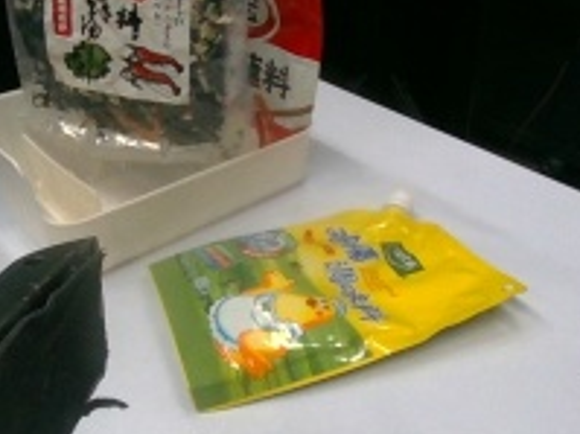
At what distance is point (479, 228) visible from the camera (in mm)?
462

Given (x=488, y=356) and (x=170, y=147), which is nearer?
(x=488, y=356)

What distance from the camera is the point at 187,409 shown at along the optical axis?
32.9cm

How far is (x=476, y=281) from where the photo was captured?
387 millimetres

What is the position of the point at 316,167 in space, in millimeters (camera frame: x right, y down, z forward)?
(23, -42, 551)

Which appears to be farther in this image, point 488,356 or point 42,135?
point 42,135

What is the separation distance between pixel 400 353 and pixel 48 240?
238 millimetres

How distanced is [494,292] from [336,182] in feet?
0.631

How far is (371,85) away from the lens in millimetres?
1628

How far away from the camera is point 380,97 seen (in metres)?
1.653

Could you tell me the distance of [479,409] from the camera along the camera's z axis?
0.323m

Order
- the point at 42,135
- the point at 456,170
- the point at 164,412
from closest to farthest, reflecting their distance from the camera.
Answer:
the point at 164,412
the point at 42,135
the point at 456,170

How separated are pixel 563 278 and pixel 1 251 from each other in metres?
0.391

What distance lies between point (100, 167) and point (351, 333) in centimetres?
23.8

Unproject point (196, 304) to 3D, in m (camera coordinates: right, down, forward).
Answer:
(-0.055, 0.051, 0.369)

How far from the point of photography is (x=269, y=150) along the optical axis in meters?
0.474

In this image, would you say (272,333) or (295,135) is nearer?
(272,333)

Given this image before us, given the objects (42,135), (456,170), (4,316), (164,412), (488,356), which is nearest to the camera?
(4,316)

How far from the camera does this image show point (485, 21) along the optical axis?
4.951 feet

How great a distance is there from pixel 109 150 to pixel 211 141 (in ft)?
0.250

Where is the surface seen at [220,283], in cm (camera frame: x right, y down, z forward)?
(-4.2, 4.1, 38.0)

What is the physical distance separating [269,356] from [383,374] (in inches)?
2.52

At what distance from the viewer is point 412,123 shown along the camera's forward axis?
0.620 meters
